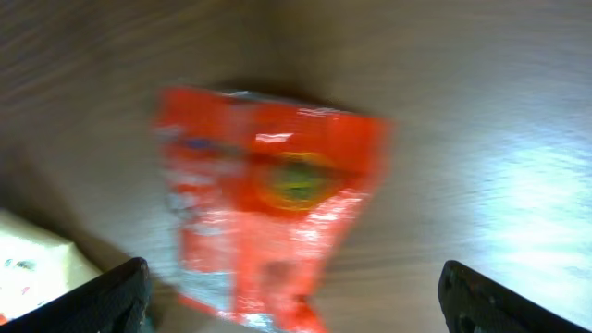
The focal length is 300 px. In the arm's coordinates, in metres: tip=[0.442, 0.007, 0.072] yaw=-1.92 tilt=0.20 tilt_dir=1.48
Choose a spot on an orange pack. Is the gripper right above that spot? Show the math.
Orange pack: pixel (274, 161)
Spot straight below the gripper: (313, 195)
Offset right in the image: about -0.019 m
Offset up in the image: about 0.012 m
Image right, in the arm's axes = (cos(yaw), sin(yaw)) = (cos(-1.92), sin(-1.92)) = (-0.342, -0.940)
Image up, in the arm's axes = (-sin(yaw), cos(yaw)) = (0.940, -0.342)
Move = offset right * image right + offset up * image up = -0.019 * (-0.342, -0.940) + 0.012 * (0.940, -0.342) = (0.018, 0.014) m
Target = tip + move = (0.442, 0.007) + (0.018, 0.014) = (0.460, 0.021) m
Distance to move = sqrt(0.018^2 + 0.014^2) = 0.023 m
Lined up (within 0.02 m)? 0.023 >= 0.02, so no
